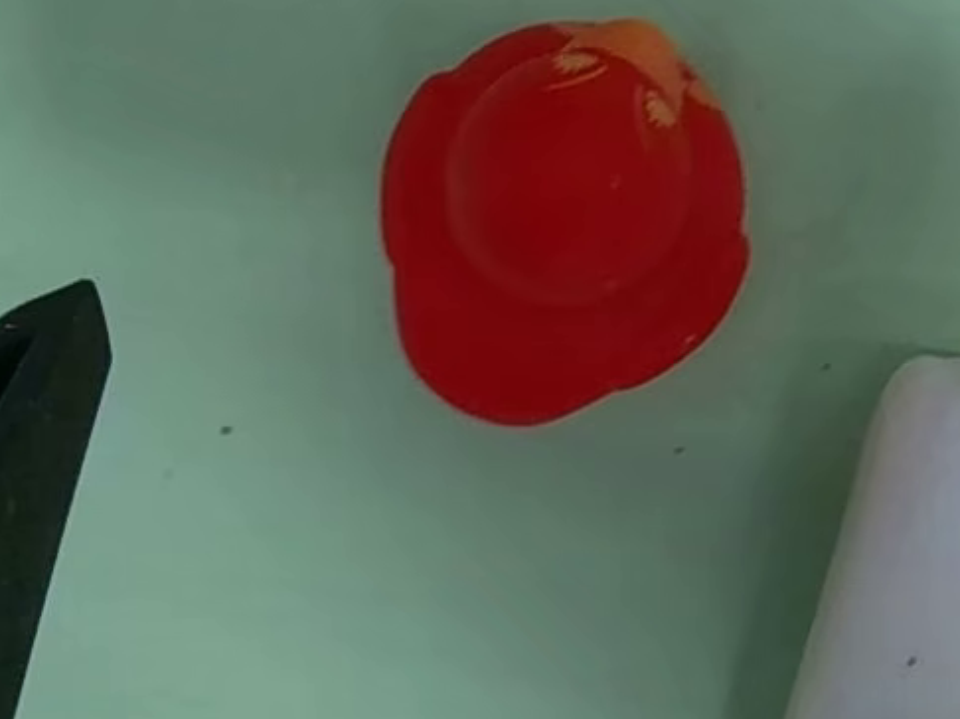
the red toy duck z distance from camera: 139 mm
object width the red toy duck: 45 mm
